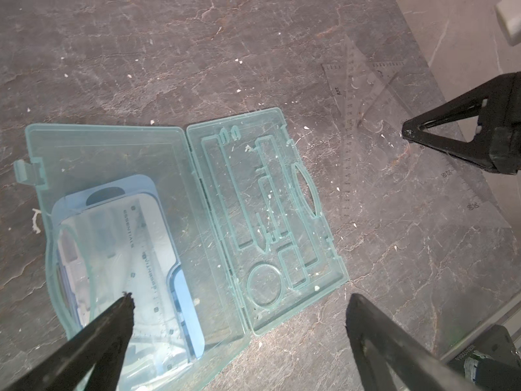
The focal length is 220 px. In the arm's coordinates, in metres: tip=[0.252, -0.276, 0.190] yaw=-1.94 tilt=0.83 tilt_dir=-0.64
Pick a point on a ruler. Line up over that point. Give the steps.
Ruler: pixel (365, 101)
Spot straight below the gripper: (198, 282)
Error right in the picture ≈ 0.294 m
Error up in the picture ≈ 0.292 m
Picture right, in the arm's axes = (cos(yaw), sin(yaw)) = (cos(-1.94), sin(-1.94)) = (-0.361, -0.933)
Picture up, in the arm's axes = (-sin(yaw), cos(yaw)) = (0.933, -0.361)
Move = error right × picture right + error up × picture up = 0.294 × (-0.361, -0.933) + 0.292 × (0.933, -0.361) = (0.166, -0.380) m
Target = tip + move = (0.252, -0.276) + (0.166, -0.380) = (0.418, -0.656) m
Length of the move = √(0.166² + (-0.380)²) = 0.415 m
Already lined up (within 0.02 m)? 0.415 ≥ 0.02, so no
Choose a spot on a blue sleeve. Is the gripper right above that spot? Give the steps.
Blue sleeve: pixel (185, 304)
Spot straight below the gripper: (198, 282)
Error right in the picture ≈ -0.013 m
Error up in the picture ≈ -0.018 m
Picture right, in the arm's axes = (cos(yaw), sin(yaw)) = (cos(-1.94), sin(-1.94)) = (-0.361, -0.933)
Picture up, in the arm's axes = (-sin(yaw), cos(yaw)) = (0.933, -0.361)
Move = error right × picture right + error up × picture up = -0.013 × (-0.361, -0.933) + (-0.018) × (0.933, -0.361) = (-0.012, 0.019) m
Target = tip + move = (0.252, -0.276) + (-0.012, 0.019) = (0.240, -0.257) m
Length of the move = √((-0.012)² + 0.019²) = 0.022 m
Lined up (within 0.02 m)? 0.022 ≥ 0.02, so no
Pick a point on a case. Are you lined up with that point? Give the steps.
Case: pixel (105, 152)
Spot straight below the gripper: (198, 282)
Error right in the picture ≈ -0.120 m
Error up in the picture ≈ 0.140 m
Picture right, in the arm's axes = (cos(yaw), sin(yaw)) = (cos(-1.94), sin(-1.94)) = (-0.361, -0.933)
Picture up, in the arm's axes = (-sin(yaw), cos(yaw)) = (0.933, -0.361)
Move = error right × picture right + error up × picture up = -0.120 × (-0.361, -0.933) + 0.140 × (0.933, -0.361) = (0.174, 0.061) m
Target = tip + move = (0.252, -0.276) + (0.174, 0.061) = (0.426, -0.215) m
Length of the move = √(0.174² + 0.061²) = 0.184 m
Lined up (within 0.02 m)? 0.184 ≥ 0.02, so no
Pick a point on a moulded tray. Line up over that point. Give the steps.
Moulded tray: pixel (267, 203)
Spot straight below the gripper: (198, 282)
Error right in the picture ≈ 0.090 m
Error up in the picture ≈ 0.095 m
Picture right, in the arm's axes = (cos(yaw), sin(yaw)) = (cos(-1.94), sin(-1.94)) = (-0.361, -0.933)
Picture up, in the arm's axes = (-sin(yaw), cos(yaw)) = (0.933, -0.361)
Move = error right × picture right + error up × picture up = 0.090 × (-0.361, -0.933) + 0.095 × (0.933, -0.361) = (0.056, -0.118) m
Target = tip + move = (0.252, -0.276) + (0.056, -0.118) = (0.308, -0.394) m
Length of the move = √(0.056² + (-0.118)²) = 0.131 m
Already lined up (within 0.02 m)? 0.131 ≥ 0.02, so no
